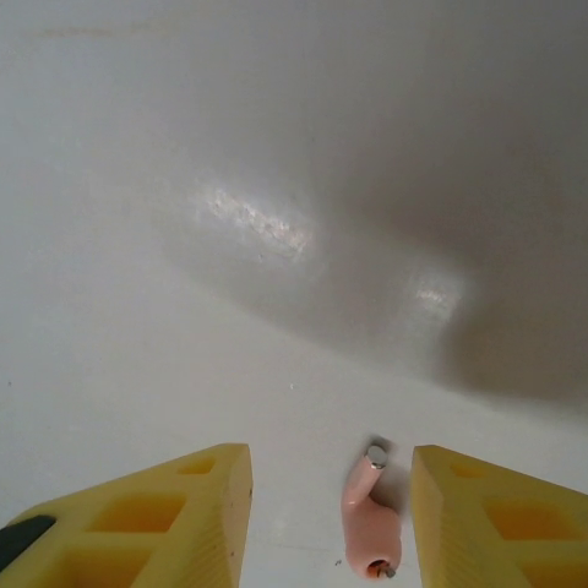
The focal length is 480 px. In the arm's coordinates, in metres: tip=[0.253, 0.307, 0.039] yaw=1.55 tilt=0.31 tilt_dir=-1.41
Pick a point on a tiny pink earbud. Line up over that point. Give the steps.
Tiny pink earbud: pixel (371, 526)
Spot straight below the gripper: (359, 392)
Gap right in the picture ≈ 0.007 m
Gap up in the picture ≈ -0.035 m
Picture right, in the arm's axes = (cos(yaw), sin(yaw)) = (cos(1.55), sin(1.55)) = (0.021, 1.000)
Picture up, in the arm's axes = (-sin(yaw), cos(yaw)) = (-1.000, 0.021)
Move = gap right × picture right + gap up × picture up = 0.007 × (0.021, 1.000) + (-0.035) × (-1.000, 0.021) = (0.035, 0.006) m
New position = tip + move = (0.253, 0.307) + (0.035, 0.006) = (0.288, 0.313) m
Length of the move = √(0.035² + 0.006²) = 0.036 m
Lined up already (within 0.02 m)? 0.036 ≥ 0.02, so no
